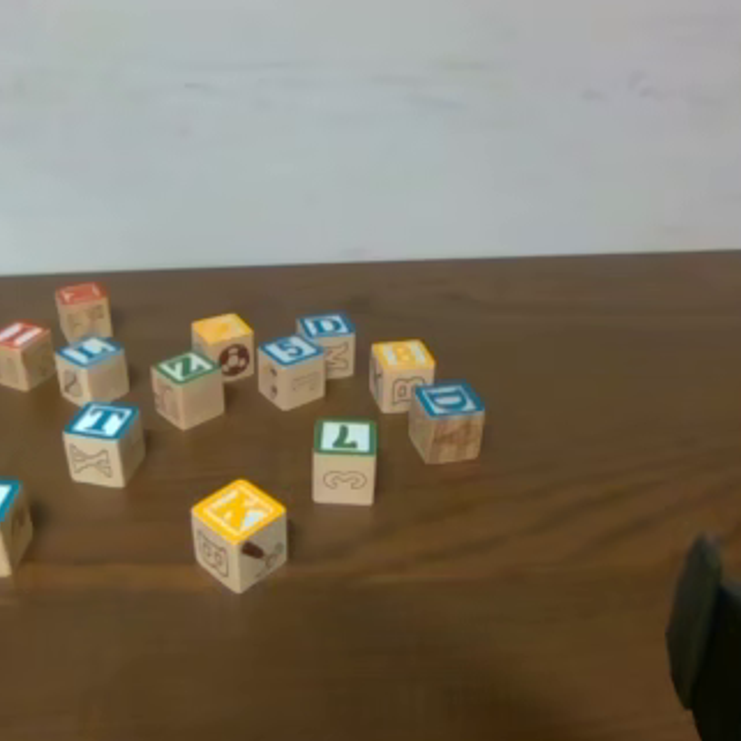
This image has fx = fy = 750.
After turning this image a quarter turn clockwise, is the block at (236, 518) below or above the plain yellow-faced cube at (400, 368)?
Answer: Above
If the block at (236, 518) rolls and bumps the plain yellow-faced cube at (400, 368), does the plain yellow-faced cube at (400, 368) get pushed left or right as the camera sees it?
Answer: Right
